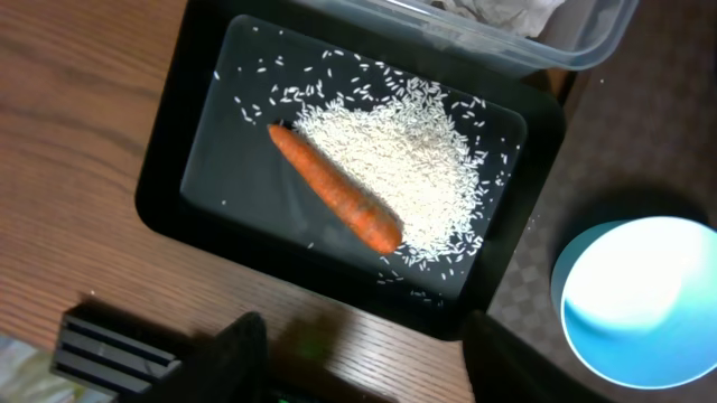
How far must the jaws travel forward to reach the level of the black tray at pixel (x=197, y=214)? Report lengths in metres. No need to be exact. 0.20 m.
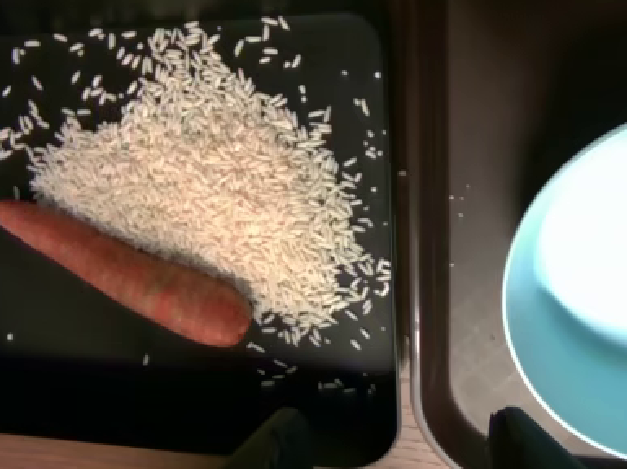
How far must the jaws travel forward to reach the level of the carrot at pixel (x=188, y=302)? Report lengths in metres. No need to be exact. 0.12 m.
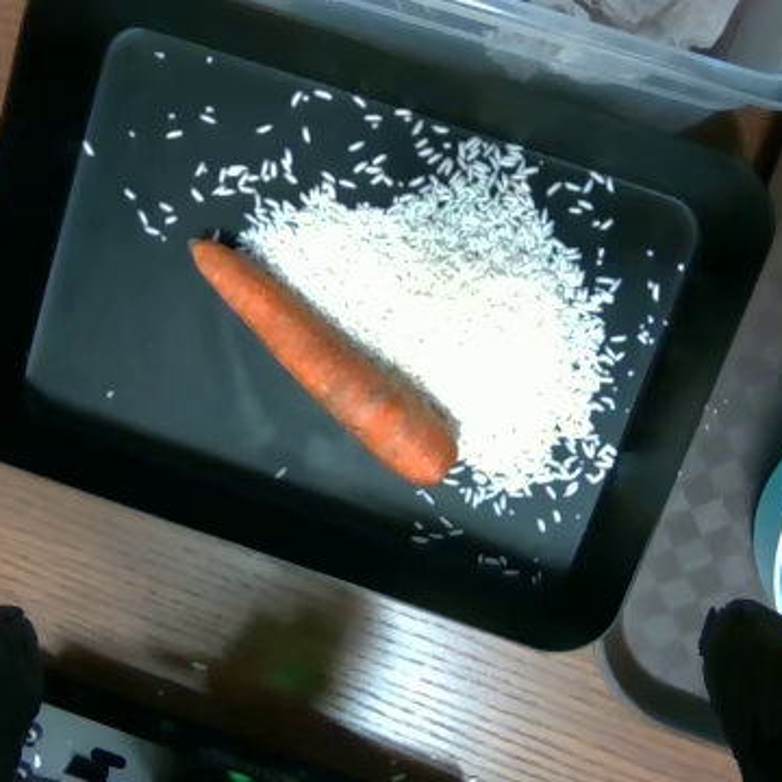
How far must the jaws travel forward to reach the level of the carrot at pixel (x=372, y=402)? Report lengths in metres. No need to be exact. 0.17 m.
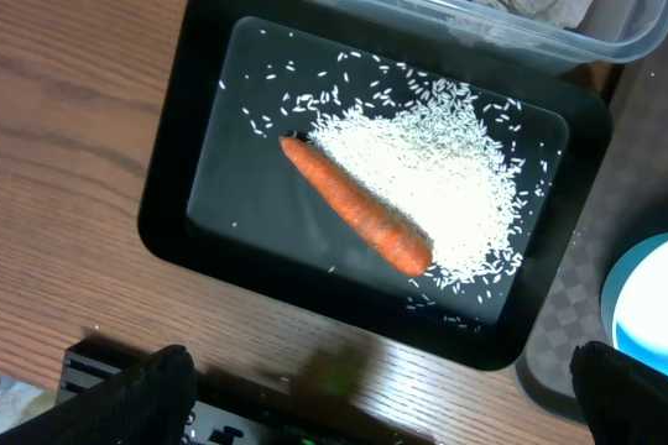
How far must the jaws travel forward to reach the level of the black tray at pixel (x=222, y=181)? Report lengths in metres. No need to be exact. 0.21 m.
